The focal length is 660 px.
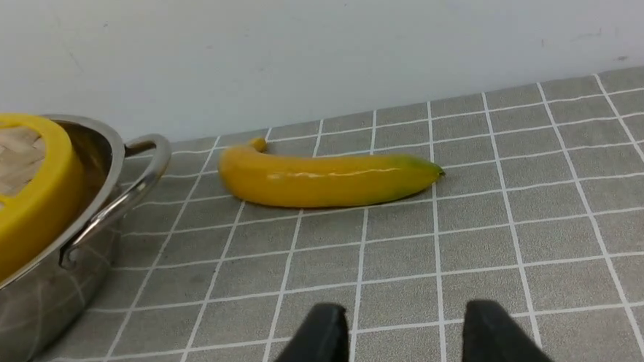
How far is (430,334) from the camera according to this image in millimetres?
293

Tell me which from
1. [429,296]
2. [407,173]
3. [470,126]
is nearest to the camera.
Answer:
[429,296]

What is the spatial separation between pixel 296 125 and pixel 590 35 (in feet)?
0.756

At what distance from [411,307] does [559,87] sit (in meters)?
0.244

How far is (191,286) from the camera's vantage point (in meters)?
0.358

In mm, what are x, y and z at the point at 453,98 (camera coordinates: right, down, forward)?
(100, -63, 499)

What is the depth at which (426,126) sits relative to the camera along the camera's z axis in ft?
1.539

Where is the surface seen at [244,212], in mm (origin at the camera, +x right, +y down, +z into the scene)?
(-47, 20, 411)

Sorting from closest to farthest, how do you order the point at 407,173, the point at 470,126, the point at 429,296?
the point at 429,296 < the point at 407,173 < the point at 470,126

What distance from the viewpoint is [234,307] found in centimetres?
33.4

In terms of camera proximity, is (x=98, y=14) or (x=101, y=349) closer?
(x=101, y=349)

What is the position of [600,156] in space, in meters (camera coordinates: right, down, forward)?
(0.167, -0.015, 0.388)

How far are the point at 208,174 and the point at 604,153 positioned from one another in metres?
0.263

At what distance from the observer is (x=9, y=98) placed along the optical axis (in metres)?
0.549

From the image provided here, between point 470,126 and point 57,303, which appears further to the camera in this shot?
point 470,126

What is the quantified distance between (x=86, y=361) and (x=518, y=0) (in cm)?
35.3

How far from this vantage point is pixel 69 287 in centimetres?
34.1

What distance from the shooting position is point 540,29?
0.467m

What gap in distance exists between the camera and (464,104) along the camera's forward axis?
48.4cm

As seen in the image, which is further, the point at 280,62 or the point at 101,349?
the point at 280,62

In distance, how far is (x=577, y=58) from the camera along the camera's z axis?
477mm

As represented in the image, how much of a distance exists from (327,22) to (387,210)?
0.169m

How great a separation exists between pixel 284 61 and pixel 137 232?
0.171 meters
